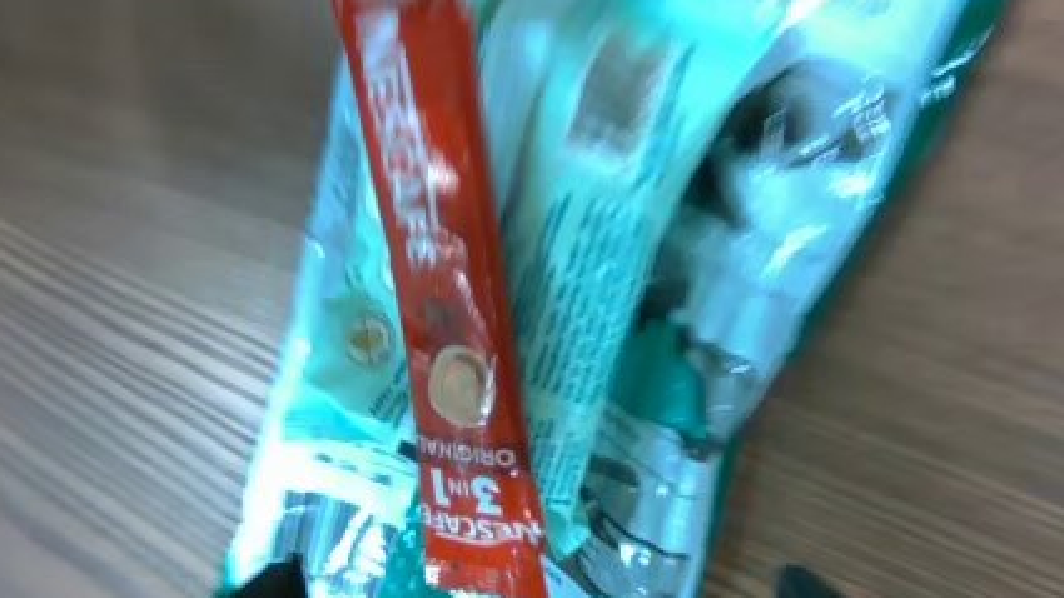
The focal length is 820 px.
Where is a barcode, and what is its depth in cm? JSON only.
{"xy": [627, 81], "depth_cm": 14.8}
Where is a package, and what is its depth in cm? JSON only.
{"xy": [737, 6], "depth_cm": 15.5}
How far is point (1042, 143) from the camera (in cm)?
15.4
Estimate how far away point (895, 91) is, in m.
0.150
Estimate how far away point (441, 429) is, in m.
0.168
